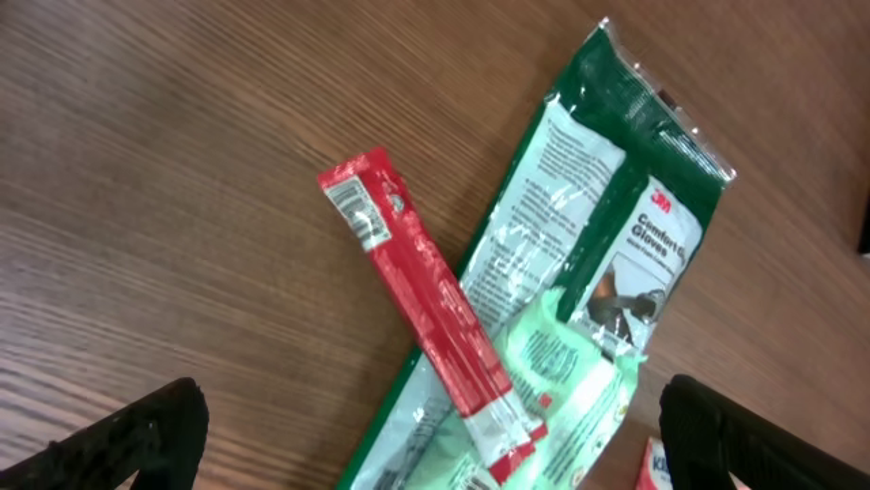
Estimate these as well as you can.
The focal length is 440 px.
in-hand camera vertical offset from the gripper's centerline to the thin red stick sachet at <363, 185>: Up by 1.2 cm
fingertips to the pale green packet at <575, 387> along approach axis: 8.3 cm
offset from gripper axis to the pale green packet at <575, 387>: Right by 6.5 cm, then down by 7.6 cm
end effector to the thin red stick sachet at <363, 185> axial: 11.1 cm
